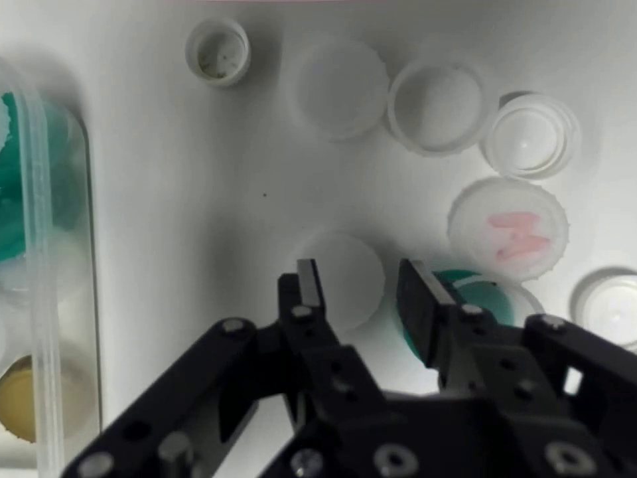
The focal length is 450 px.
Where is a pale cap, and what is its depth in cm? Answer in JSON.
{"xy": [353, 285], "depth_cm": 18.1}
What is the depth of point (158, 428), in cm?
8.6
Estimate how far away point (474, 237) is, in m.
0.176
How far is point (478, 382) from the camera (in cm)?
9.2
